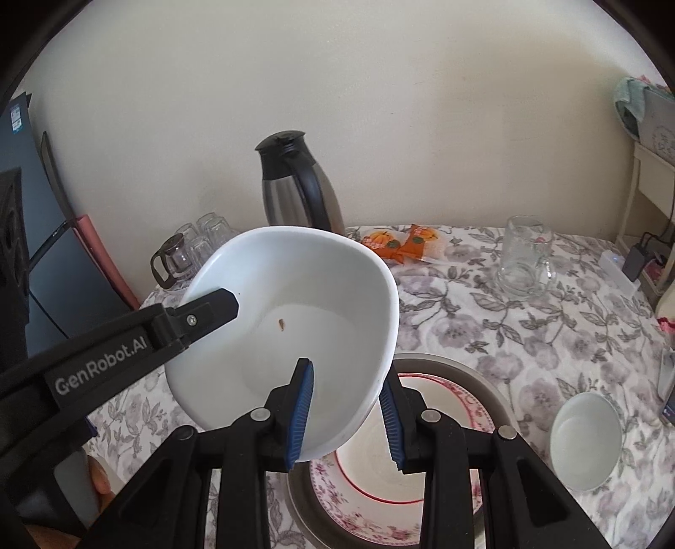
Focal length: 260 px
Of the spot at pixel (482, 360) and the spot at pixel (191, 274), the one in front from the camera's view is the spot at pixel (482, 360).
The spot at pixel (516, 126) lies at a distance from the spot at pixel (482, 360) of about 47 cm.
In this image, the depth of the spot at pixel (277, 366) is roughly 16 cm.
